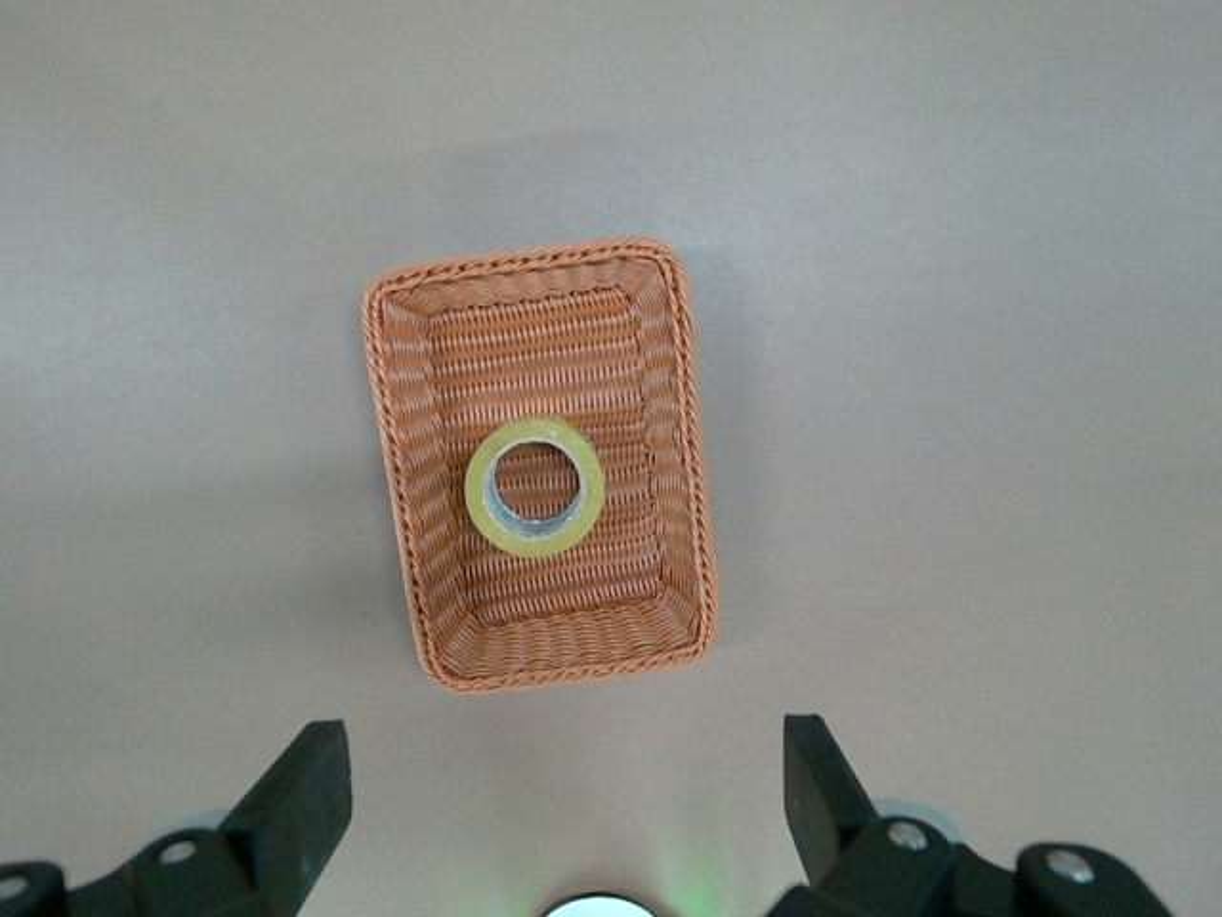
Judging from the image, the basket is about 33.9 cm long.
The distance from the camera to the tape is 61.7 cm.
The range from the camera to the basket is 60.8 cm.
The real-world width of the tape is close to 11.6 cm.
